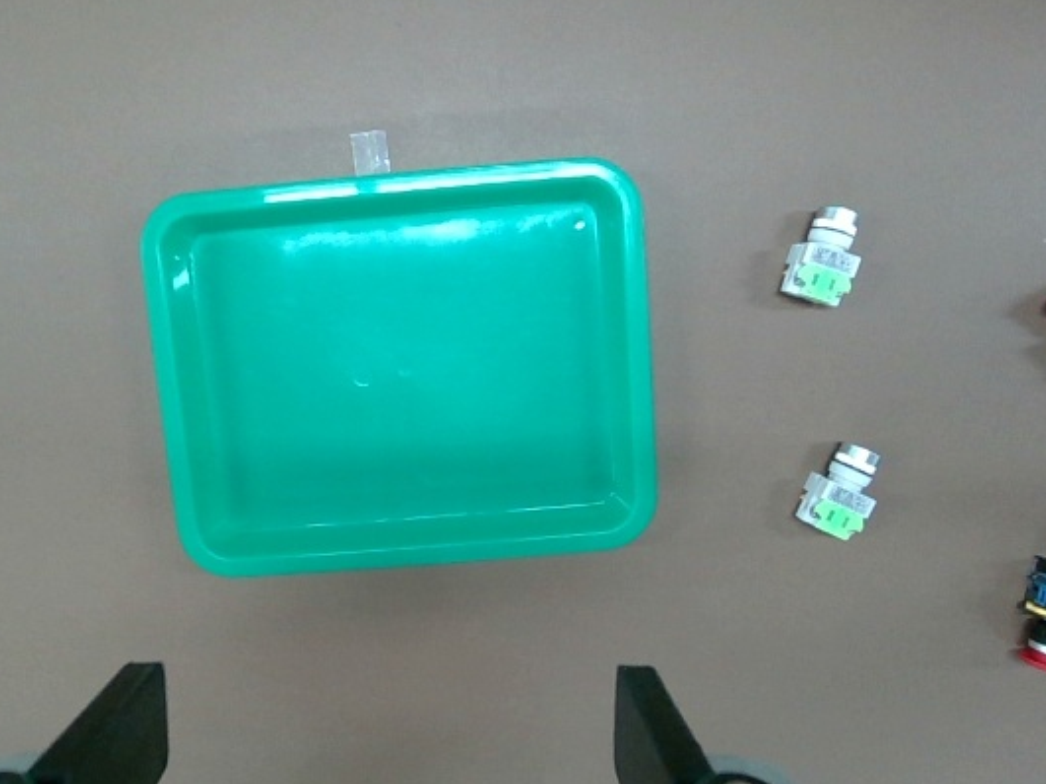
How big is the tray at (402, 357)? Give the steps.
Real span ≈ 33.1 cm
Edge pixels: (159, 391), (648, 348)
Apparent span = sqrt((648 - 159)^2 + (391 - 348)^2) = 491 px
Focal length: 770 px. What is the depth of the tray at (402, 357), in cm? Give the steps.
Depth = focal length * real span / apparent span = 770 * 33.1 / 491 = 51.9 cm
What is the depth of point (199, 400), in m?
0.538
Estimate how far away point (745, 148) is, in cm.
52.1
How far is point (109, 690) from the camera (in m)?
0.135
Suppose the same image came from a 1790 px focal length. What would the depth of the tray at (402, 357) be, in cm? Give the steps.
Depth = focal length * real span / apparent span = 1790 * 33.1 / 491 = 120.7 cm
